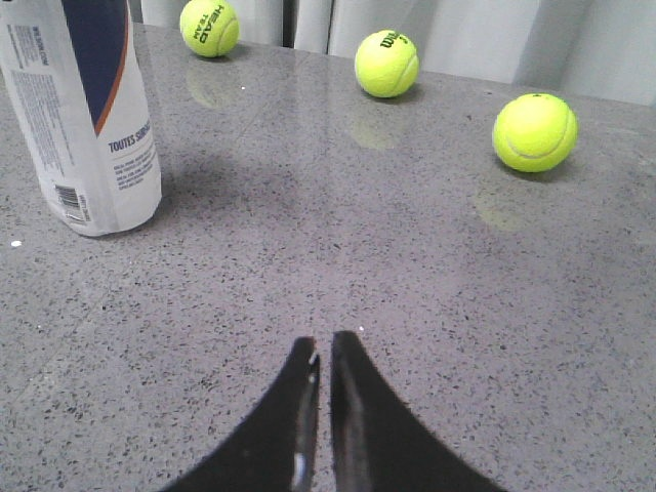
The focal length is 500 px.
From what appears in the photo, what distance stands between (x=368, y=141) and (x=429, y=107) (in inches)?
4.28

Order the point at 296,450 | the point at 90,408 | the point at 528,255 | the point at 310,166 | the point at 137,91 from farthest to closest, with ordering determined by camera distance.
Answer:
the point at 310,166, the point at 528,255, the point at 137,91, the point at 90,408, the point at 296,450

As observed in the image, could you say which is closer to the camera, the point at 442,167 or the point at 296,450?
the point at 296,450

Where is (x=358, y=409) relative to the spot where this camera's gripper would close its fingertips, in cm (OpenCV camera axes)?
(0.4, -0.4, -3.6)

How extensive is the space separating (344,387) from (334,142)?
402 millimetres

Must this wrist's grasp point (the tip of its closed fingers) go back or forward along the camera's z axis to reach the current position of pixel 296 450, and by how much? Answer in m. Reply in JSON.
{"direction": "back", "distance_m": 0.047}

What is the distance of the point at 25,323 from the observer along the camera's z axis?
29.0 cm

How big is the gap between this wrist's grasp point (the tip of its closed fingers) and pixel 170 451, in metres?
0.158

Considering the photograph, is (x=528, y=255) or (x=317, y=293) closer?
(x=317, y=293)

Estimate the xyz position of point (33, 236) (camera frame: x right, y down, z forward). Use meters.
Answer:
(-0.206, 0.001, 0.349)

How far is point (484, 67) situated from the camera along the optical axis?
0.613 m

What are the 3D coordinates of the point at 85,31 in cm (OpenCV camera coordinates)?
(-12.8, -10.6, 26.3)

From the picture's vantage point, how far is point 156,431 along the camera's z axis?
0.244 meters

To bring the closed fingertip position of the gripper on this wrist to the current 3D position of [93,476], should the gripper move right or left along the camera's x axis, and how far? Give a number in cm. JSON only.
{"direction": "left", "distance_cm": 10.7}

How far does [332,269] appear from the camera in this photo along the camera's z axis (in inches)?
13.34

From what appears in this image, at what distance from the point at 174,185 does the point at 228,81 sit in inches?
8.31

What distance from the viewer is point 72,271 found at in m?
0.324

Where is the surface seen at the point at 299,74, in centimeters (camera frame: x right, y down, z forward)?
(-3.8, -19.0, 59.5)

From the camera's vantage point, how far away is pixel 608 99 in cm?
58.9

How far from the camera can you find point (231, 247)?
350mm

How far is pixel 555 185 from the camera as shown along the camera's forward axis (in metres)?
0.438

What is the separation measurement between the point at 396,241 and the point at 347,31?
1.249 ft

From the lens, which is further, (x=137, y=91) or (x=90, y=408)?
(x=137, y=91)

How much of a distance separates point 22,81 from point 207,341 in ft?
0.568

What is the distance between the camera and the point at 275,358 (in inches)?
11.02

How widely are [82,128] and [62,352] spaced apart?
12.7 centimetres

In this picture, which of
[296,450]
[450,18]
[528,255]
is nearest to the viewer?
[296,450]
